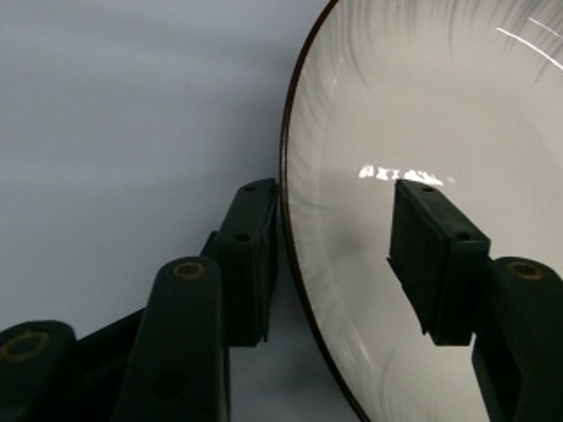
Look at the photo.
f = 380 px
<question>What depth would a depth sensor at the camera report for the plate seen at <482, 132> (centimetres)? Tell me briefly.</question>
<answer>Somewhere near 14.2 cm.</answer>
<question>what is distance of the spot at <285, 389> to the camera
Report lengths in centimetres. Tell me briefly.</question>
<answer>10.8 cm.</answer>
<question>The spot at <468, 238> or the spot at <329, 313>: which one is nearer the camera? Tell me briefly.</question>
<answer>That's the spot at <468, 238>.</answer>
<question>The plate seen at <482, 132> from the spot at <122, 287>, distance (centimetres)? Tell me briefly.</question>
<answer>About 13.6 cm, straight-line.</answer>
<question>how far away is the spot at <122, 287> from the camera in this shot
Report lengths in centimetres. Tell me briefly.</question>
<answer>10.2 cm.</answer>
<question>how far away is the spot at <285, 389> from the spot at <182, 95>
Report lengths in centimetres. Tell me briefly.</question>
<answer>Approximately 9.1 cm.</answer>
<question>Range to the spot at <361, 287> (centimetres)? Tell me briefly.</question>
<answer>11.5 cm, roughly.</answer>
